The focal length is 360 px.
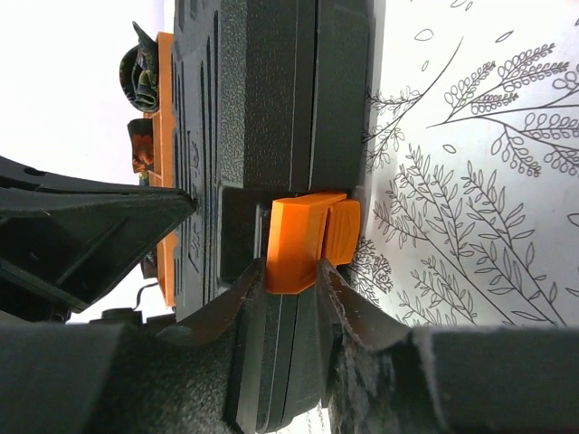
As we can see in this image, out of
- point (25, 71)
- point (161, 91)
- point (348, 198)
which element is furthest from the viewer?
point (25, 71)

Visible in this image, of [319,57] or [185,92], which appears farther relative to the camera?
[185,92]

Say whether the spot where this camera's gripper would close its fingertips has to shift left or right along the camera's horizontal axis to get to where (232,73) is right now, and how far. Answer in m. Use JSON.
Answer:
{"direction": "left", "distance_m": 0.023}

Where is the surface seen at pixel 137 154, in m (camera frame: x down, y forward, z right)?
(-0.096, 0.505, -0.223)

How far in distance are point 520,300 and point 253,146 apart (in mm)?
103

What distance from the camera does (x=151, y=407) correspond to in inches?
1.15

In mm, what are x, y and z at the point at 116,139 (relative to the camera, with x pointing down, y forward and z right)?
(-168, 725, -364)

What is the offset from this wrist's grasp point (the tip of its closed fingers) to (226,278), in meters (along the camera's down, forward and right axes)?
(0.007, 0.005, -0.028)

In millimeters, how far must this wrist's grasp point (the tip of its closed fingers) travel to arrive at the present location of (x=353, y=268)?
42

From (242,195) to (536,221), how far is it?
0.102m

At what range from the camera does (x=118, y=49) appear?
2.268 ft

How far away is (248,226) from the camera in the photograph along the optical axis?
15.1 centimetres

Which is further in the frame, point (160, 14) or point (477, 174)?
point (160, 14)

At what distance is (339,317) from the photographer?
0.278 ft

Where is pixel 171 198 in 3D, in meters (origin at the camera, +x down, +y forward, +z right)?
(-0.013, 0.196, -0.067)

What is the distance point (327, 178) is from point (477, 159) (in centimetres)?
5.9

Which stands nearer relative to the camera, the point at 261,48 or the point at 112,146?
the point at 261,48

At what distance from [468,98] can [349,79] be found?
5.2cm

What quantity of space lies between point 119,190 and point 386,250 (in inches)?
5.63

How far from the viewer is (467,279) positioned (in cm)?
12.0

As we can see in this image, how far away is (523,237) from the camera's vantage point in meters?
0.103

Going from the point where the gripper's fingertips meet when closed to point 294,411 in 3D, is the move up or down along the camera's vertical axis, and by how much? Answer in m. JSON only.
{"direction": "down", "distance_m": 0.083}

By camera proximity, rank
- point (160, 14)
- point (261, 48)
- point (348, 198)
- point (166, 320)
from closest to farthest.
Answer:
1. point (261, 48)
2. point (348, 198)
3. point (166, 320)
4. point (160, 14)

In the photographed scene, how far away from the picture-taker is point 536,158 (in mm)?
98

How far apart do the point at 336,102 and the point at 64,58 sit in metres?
0.726

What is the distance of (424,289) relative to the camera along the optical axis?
0.137 metres

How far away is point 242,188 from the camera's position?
143mm
